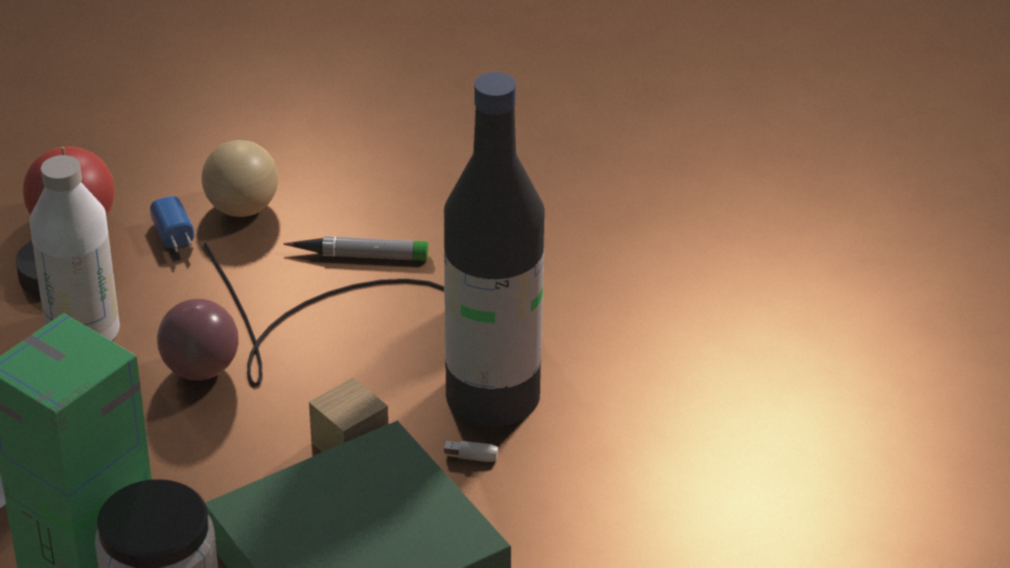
between pixel <502, 231> and the plug at <172, 222> which is further from camera -> plug at <172, 222>
The plug at <172, 222> and the bottle at <73, 250>: distance? Give it in centimeters. Digits only. -> 17
In this picture, how far from the camera is the ball at <239, 178>? Give it in centimeters. Digits only. -> 201
Using depth, how far is the ball at <239, 178> from pixel <360, 150>? Give it in centimeters. Digits only. -> 16
Tell me the distance from the camera to the bottle at <73, 250>. Give it in centimeters. Digits only. -> 184
Depth reading at pixel <553, 232>? Give it in centimeters. Digits only. -> 204
